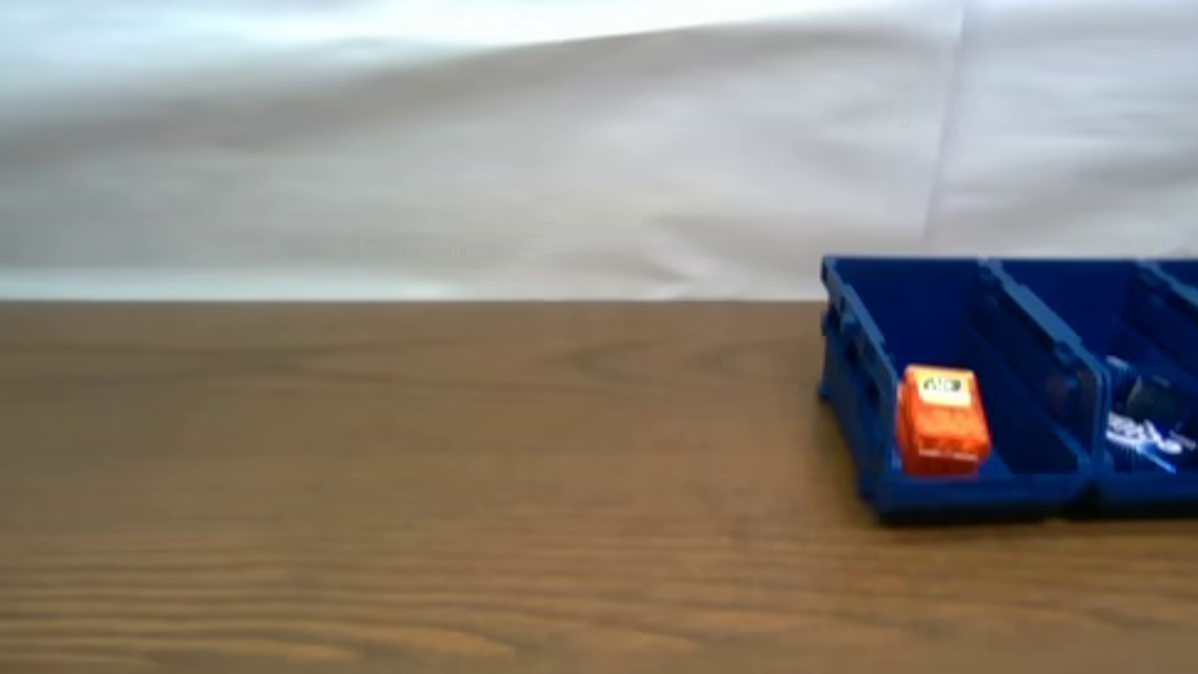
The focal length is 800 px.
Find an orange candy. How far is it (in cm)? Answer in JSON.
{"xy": [944, 433], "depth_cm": 38.0}
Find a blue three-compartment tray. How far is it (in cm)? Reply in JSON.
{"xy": [1174, 304], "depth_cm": 44.2}
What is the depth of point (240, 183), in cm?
54.1
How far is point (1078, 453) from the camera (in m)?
0.367
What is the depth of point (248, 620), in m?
0.325
